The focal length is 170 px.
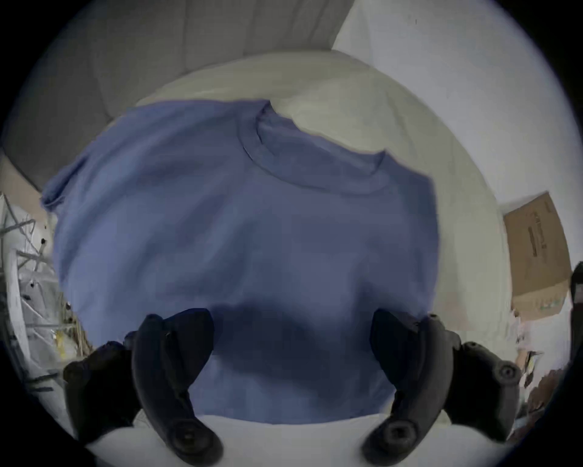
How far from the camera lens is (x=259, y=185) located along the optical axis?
0.161 m

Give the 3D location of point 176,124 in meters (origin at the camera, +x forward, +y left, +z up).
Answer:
(0.157, 0.146, 0.138)

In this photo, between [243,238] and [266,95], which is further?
[266,95]

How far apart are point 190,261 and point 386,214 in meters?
0.199

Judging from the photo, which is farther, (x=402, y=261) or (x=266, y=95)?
(x=266, y=95)

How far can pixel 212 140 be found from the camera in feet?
0.510

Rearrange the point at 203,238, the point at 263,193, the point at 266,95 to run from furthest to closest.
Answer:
the point at 266,95 > the point at 263,193 > the point at 203,238

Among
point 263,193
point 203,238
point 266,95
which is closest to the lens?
point 203,238

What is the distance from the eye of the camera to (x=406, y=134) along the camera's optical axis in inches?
10.34

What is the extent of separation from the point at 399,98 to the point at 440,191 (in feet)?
1.374

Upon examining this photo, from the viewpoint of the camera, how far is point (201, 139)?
155mm

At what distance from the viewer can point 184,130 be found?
0.157 meters

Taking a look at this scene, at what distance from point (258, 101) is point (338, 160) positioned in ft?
0.456

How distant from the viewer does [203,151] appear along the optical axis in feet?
0.496

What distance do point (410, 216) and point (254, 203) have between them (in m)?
0.179

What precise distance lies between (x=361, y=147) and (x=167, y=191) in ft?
0.773

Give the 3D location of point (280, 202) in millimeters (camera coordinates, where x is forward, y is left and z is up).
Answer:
(163, 11, 31)

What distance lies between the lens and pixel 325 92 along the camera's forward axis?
0.779 feet

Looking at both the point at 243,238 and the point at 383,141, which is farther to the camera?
the point at 383,141

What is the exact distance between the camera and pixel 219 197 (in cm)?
15.3

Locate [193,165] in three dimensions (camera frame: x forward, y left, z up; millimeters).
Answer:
(150, 101, 71)

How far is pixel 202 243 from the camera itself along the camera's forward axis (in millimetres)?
140

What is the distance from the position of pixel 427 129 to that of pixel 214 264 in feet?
2.013
